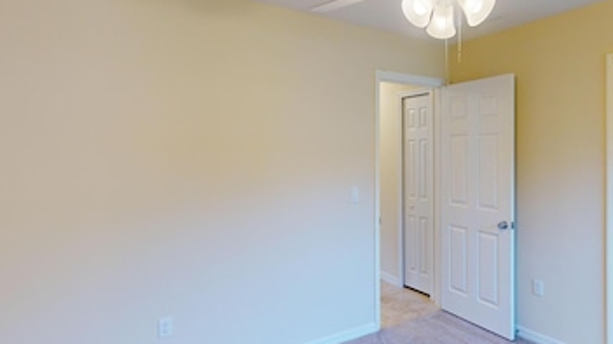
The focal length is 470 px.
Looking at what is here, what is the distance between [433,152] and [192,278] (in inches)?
96.9

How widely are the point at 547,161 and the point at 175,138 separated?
2.48 m

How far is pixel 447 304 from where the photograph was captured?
12.9ft

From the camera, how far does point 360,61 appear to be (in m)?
3.56

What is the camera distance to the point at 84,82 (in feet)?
8.46

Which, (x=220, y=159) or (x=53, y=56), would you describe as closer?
(x=53, y=56)

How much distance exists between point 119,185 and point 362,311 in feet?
6.36

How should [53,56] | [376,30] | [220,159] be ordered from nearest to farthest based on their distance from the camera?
1. [53,56]
2. [220,159]
3. [376,30]

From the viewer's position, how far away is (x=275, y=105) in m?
3.18

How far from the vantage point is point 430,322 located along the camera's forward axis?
3746mm

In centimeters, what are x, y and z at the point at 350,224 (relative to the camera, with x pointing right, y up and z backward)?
(34, -40, -349)

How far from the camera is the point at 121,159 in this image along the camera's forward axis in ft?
8.76

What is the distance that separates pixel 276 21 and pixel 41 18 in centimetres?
132

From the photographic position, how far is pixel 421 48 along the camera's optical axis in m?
3.89

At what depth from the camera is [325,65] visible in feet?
11.2

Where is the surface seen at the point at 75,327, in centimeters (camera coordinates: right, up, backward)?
(-117, -81, -254)

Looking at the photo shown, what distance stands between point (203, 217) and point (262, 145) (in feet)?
1.96

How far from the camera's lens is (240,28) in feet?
10.00

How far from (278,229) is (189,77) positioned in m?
1.10

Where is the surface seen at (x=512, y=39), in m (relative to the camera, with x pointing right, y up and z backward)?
(1.56, 1.00, -3.45)

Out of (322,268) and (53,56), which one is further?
(322,268)

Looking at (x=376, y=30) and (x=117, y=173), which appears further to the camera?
(x=376, y=30)

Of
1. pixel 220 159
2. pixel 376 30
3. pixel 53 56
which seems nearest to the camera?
pixel 53 56
